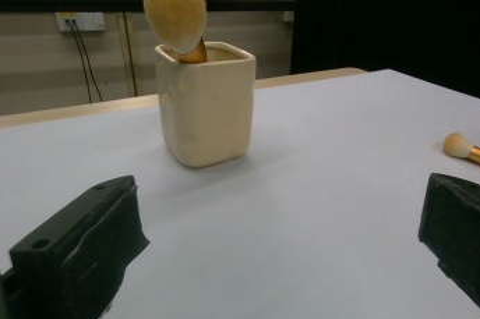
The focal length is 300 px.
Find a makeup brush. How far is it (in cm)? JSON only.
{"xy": [176, 17], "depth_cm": 20.5}
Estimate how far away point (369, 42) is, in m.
1.343
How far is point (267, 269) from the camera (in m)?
0.218
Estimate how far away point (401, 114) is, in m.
0.478
